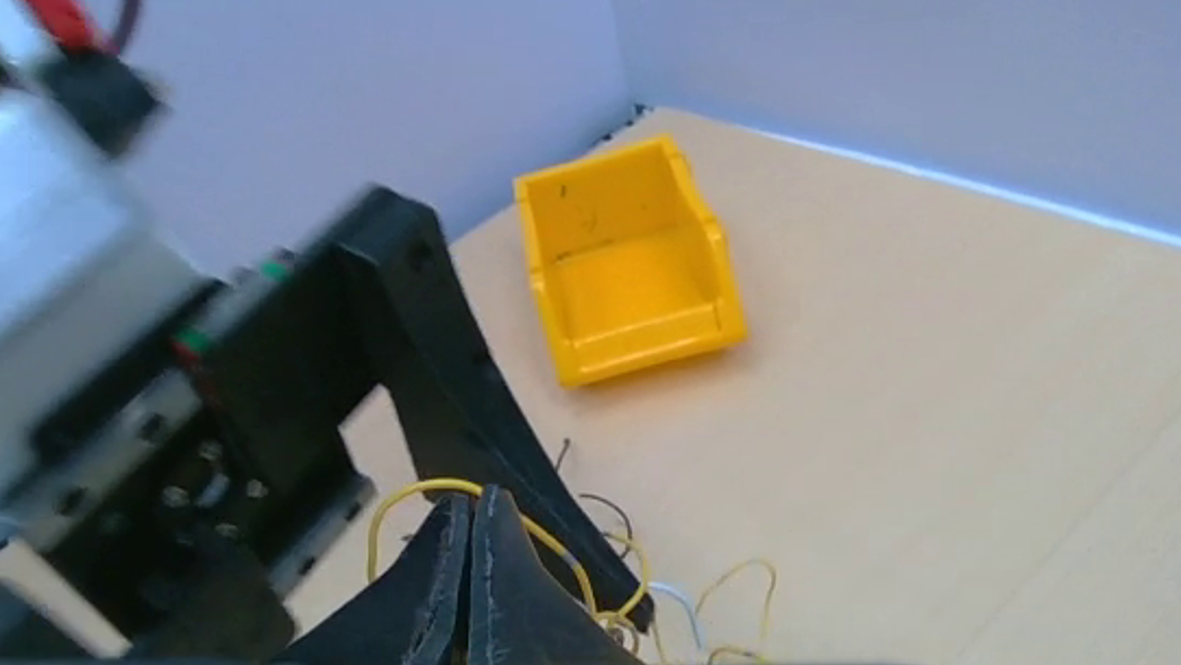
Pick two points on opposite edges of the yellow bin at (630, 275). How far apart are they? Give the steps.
Physical size ≈ 11.9 cm
Opposite edges: (531, 287), (722, 233)
Size in the image = sqrt((722 - 531)^2 + (287 - 233)^2) = 198 px
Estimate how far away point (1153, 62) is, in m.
0.475
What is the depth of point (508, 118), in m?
0.784
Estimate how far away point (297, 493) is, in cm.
21.6
